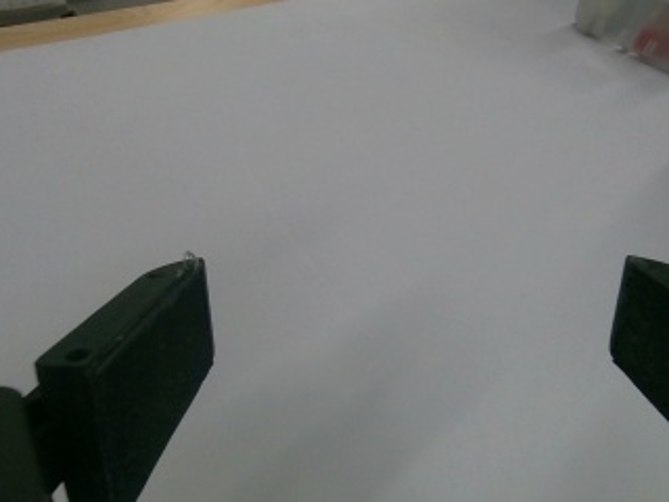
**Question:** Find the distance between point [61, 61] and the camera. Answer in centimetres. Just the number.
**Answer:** 31.3

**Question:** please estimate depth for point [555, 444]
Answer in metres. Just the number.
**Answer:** 0.159

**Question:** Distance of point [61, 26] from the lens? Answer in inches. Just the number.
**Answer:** 15.1

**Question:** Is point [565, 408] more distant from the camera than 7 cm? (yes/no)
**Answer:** yes

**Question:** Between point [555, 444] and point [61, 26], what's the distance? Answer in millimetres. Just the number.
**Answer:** 454

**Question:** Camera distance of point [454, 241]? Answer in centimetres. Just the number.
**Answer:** 22.3

